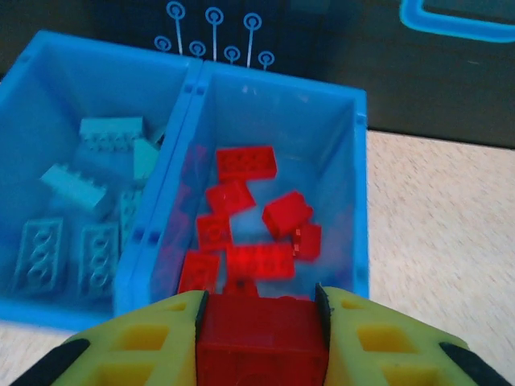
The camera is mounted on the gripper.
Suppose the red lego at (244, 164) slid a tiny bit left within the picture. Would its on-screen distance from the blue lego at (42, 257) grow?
No

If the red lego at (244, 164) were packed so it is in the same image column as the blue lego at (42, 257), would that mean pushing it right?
No

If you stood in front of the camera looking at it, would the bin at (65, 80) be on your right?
Yes

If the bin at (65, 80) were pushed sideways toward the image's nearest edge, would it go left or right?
Left

